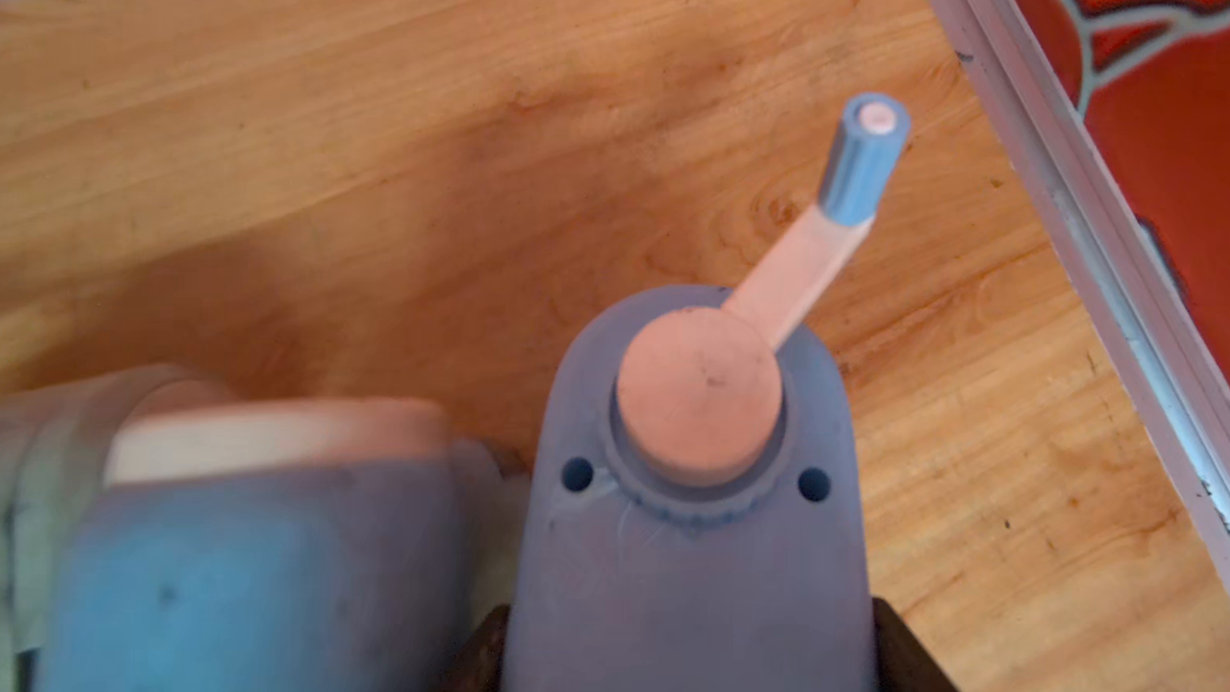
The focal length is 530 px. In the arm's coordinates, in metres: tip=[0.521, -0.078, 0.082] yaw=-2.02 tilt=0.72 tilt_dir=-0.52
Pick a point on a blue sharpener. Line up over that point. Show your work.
Blue sharpener: pixel (688, 563)
Going straight down, the gripper lands at: (682, 570)
Gap right in the picture ≈ -0.002 m
Gap up in the picture ≈ 0.013 m
Picture right, in the arm's axes = (cos(yaw), sin(yaw)) = (cos(-2.02), sin(-2.02)) = (-0.434, -0.901)
Picture up, in the arm's axes = (-sin(yaw), cos(yaw)) = (0.901, -0.434)
Move = gap right × picture right + gap up × picture up = -0.002 × (-0.434, -0.901) + 0.013 × (0.901, -0.434) = (0.013, -0.004) m
Target = tip + move = (0.521, -0.078) + (0.013, -0.004) = (0.534, -0.082) m
Distance to move = √(0.013² + (-0.004)²) = 0.014 m
Lined up before the move (within 0.02 m)? 0.014 < 0.02, so yes
